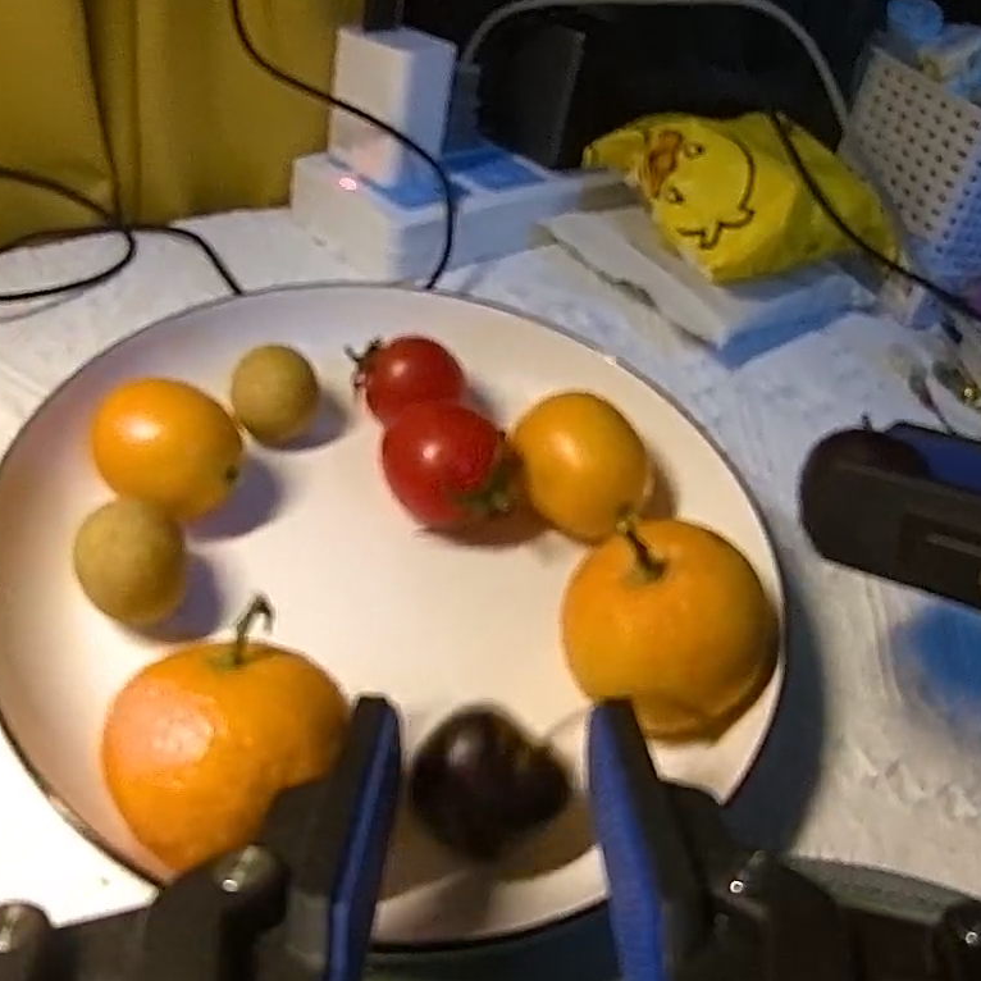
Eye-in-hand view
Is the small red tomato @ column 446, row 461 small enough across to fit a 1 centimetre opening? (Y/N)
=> N
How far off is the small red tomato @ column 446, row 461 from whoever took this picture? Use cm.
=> 17.1 centimetres
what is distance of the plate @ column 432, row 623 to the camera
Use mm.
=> 170 millimetres
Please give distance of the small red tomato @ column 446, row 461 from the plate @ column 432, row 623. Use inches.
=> 1.4 inches
